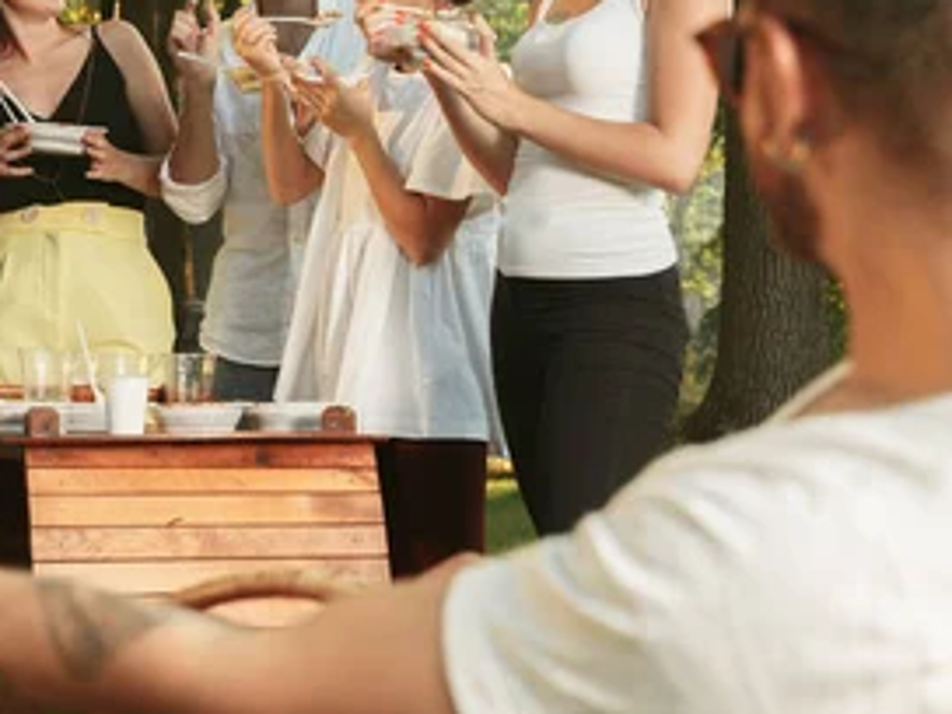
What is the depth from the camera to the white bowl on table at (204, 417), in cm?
481.2
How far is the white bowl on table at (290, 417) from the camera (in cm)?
486.3
